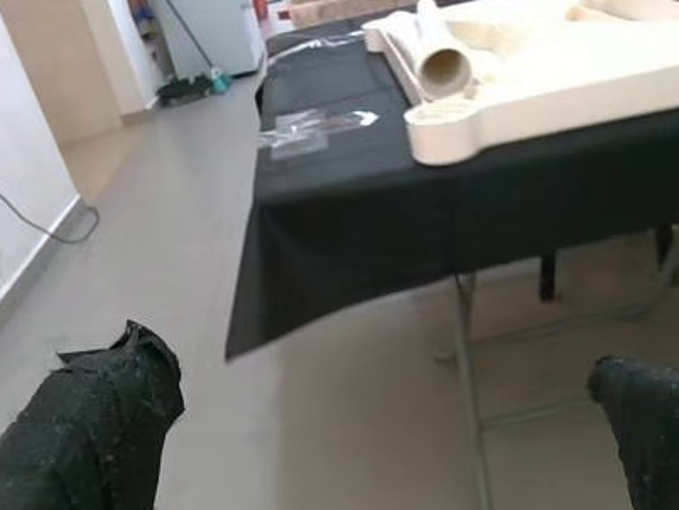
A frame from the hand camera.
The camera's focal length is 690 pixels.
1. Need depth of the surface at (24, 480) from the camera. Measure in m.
0.065
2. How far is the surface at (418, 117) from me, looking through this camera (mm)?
544
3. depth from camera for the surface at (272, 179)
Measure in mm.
587
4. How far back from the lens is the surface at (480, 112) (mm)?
520
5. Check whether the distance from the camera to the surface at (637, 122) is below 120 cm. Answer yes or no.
yes
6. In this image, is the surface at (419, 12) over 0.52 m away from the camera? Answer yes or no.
yes
